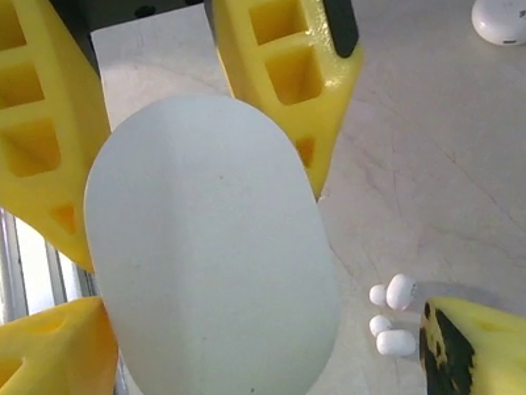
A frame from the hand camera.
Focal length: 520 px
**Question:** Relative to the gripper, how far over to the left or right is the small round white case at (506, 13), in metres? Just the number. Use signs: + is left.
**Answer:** -0.170

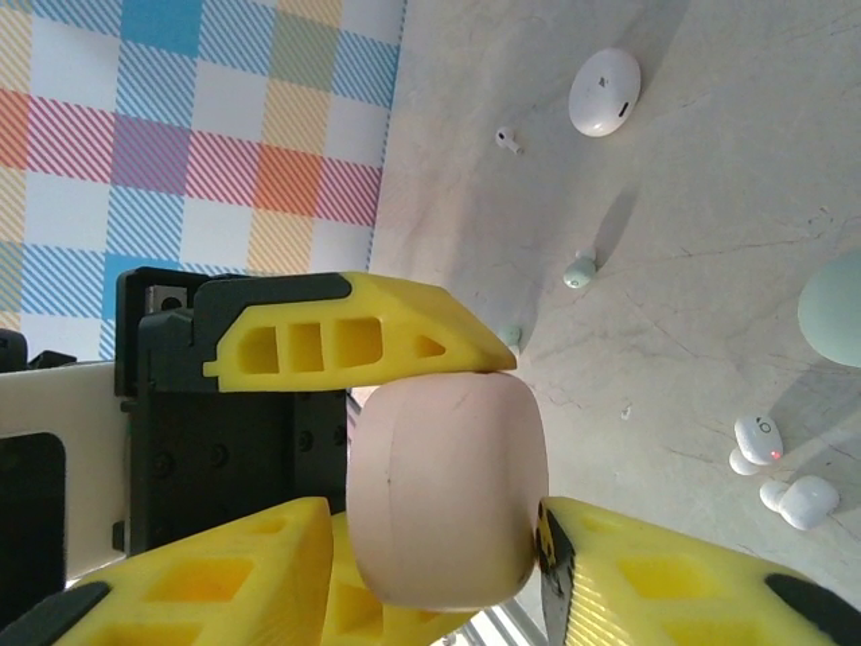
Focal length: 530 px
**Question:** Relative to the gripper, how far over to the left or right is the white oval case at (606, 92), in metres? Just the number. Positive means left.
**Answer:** -0.102

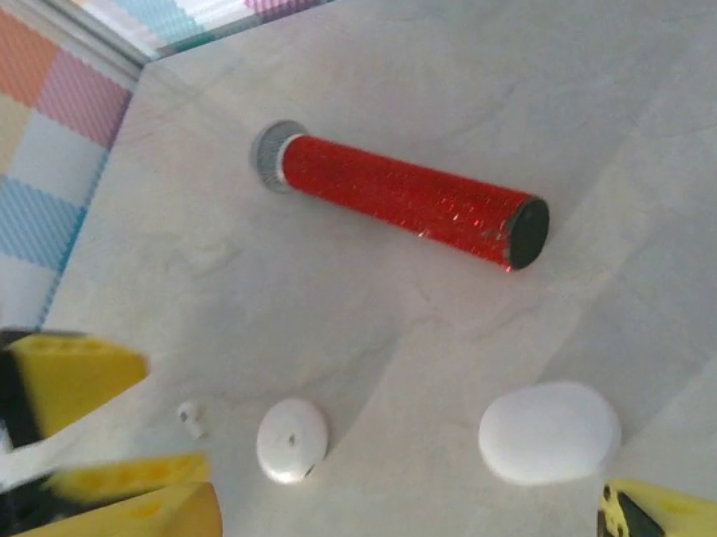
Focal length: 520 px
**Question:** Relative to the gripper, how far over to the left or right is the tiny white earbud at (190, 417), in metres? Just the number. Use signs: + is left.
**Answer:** 0.157

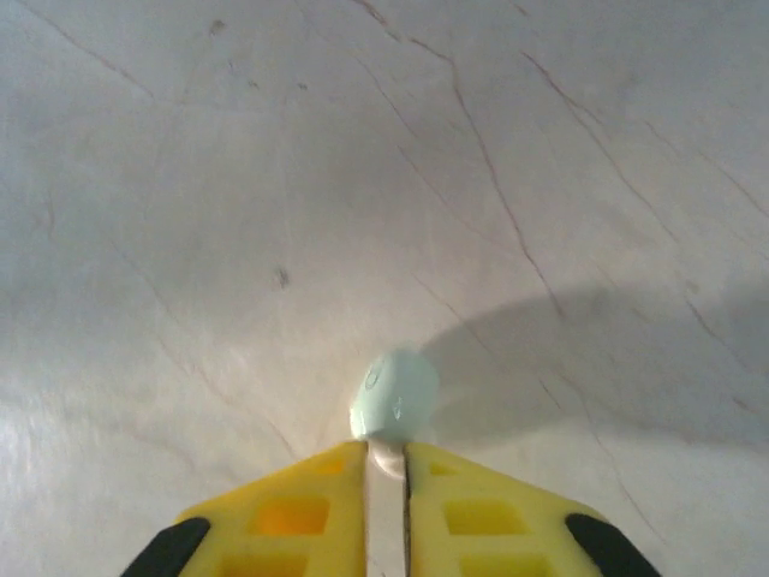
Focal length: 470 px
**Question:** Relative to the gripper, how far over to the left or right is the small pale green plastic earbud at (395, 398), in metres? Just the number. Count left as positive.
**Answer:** -0.002

